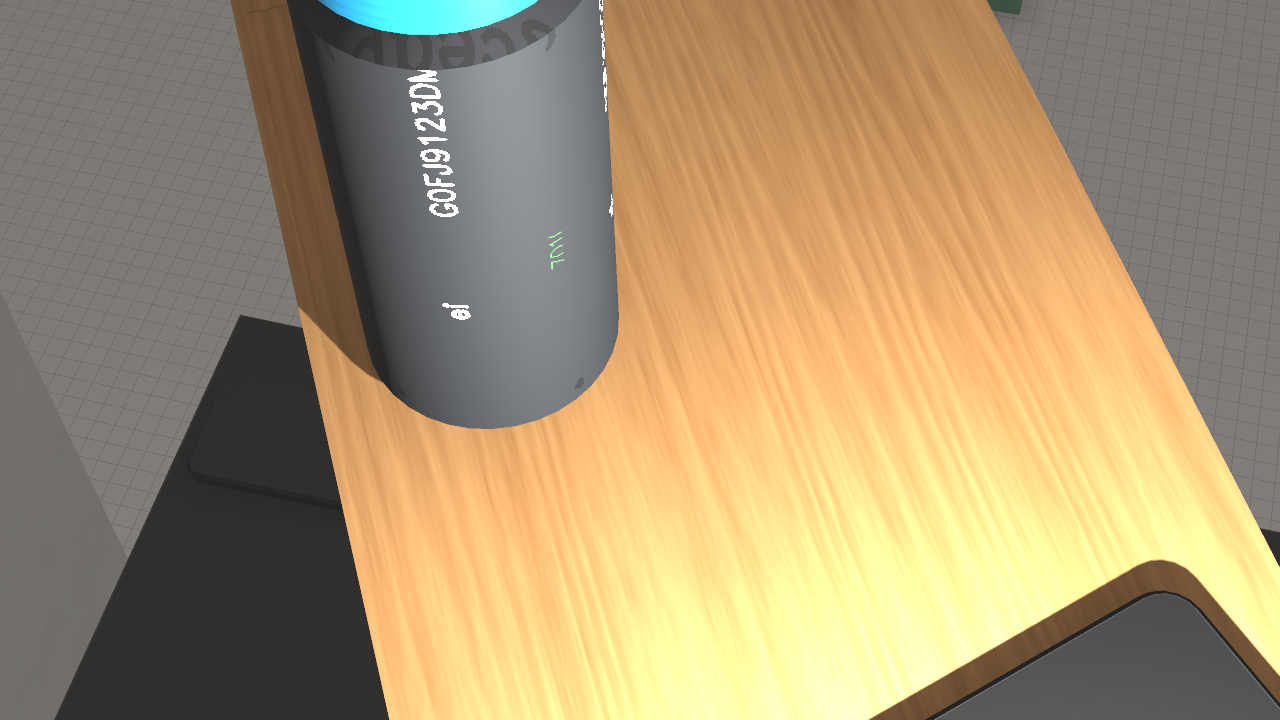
camera range to the spot at pixel column 308, row 484 (mm) ... 1112
camera range to the spot at pixel column 961, row 37 (mm) ... 567
depth reading for the spot at pixel column 691, row 270 (mm) ... 523
the spot at pixel column 1266, row 324 depth from viewpoint (mm) ... 1925
the spot at pixel column 716, row 129 depth from viewpoint (mm) ... 550
the spot at pixel column 291, row 456 observed depth (mm) ... 1123
the spot at pixel column 262, row 431 camera distance (mm) ... 1133
